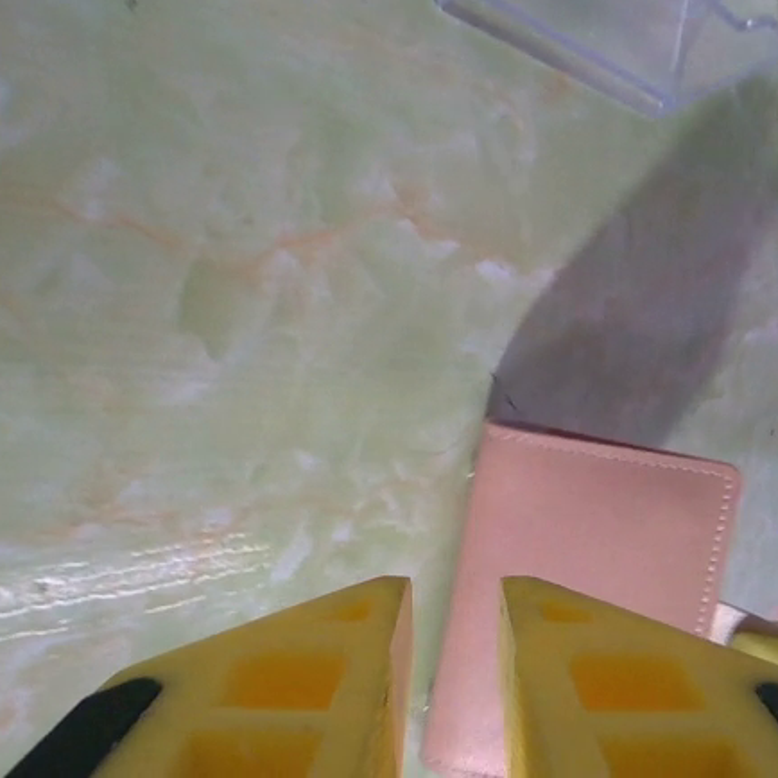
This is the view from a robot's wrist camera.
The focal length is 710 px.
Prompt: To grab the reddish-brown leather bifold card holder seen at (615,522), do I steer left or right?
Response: right

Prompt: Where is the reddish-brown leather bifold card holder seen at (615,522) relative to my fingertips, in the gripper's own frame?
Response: 4.4 cm to the right / 6.5 cm down / 7.9 cm forward

